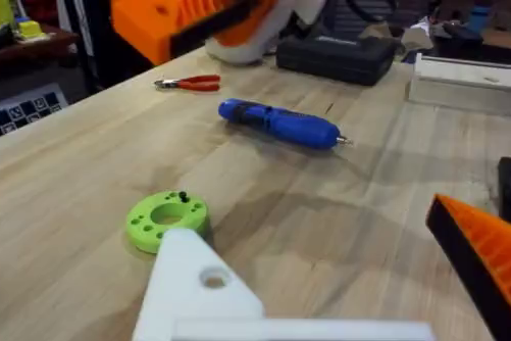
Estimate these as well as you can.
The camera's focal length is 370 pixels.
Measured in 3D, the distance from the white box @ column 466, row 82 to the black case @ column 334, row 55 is 25.3 cm.
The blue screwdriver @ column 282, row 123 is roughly 4.7 cm across.
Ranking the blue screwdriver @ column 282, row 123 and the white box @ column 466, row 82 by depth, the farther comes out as the white box.
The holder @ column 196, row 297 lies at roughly 12.7 cm from the camera.
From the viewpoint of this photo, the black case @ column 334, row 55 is 76.3 cm away.
